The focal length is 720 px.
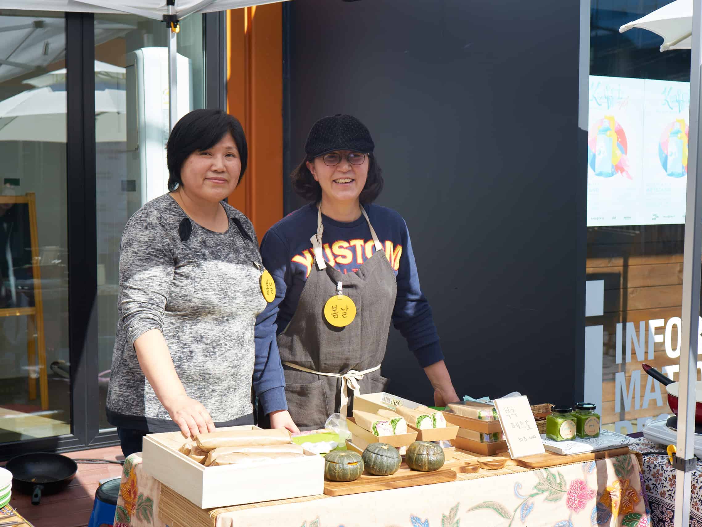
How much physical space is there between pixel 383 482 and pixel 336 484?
3.5 inches

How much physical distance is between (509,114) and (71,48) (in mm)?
2442

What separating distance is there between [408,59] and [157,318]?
95.5 inches

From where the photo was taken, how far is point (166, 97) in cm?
415

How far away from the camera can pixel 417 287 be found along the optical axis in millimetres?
2160

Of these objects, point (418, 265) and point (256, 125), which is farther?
point (256, 125)

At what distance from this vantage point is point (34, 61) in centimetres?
391

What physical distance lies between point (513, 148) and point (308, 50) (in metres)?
1.85

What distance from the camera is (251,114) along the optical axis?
444 centimetres

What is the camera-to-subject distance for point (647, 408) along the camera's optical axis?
2902mm

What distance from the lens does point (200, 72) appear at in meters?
4.37

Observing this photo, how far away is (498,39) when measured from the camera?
305cm

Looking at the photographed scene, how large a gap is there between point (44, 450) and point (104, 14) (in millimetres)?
2466

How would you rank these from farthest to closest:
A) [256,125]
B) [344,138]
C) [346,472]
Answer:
[256,125] > [344,138] > [346,472]

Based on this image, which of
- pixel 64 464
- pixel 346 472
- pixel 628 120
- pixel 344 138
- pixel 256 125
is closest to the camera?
pixel 346 472

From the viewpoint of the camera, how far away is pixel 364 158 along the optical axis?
1998mm

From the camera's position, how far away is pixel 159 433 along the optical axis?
5.24 feet

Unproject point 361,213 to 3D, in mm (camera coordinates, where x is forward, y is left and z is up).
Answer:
(2100, -31, 145)

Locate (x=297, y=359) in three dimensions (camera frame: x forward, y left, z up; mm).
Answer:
(1980, 145, -263)

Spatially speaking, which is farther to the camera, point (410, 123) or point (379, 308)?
point (410, 123)

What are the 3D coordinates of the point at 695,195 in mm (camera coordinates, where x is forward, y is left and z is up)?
(1508, -715, 140)

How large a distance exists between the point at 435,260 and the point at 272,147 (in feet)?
5.20

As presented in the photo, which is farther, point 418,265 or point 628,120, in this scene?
point 418,265
